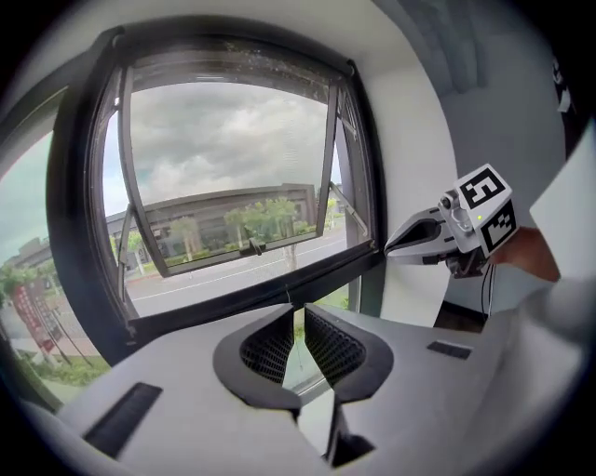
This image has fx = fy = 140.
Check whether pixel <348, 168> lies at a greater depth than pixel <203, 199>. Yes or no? Yes
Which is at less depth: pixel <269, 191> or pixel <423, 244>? Between pixel <269, 191> and pixel <423, 244>, the one closer to the camera is pixel <423, 244>.
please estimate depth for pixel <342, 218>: The image puts pixel <342, 218> at a depth of 713 millimeters.
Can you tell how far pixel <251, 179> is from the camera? The camera is separated from pixel <251, 179> by 509 millimeters.
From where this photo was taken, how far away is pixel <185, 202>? In this image, the depth of pixel <185, 202> is roughly 409 millimeters.
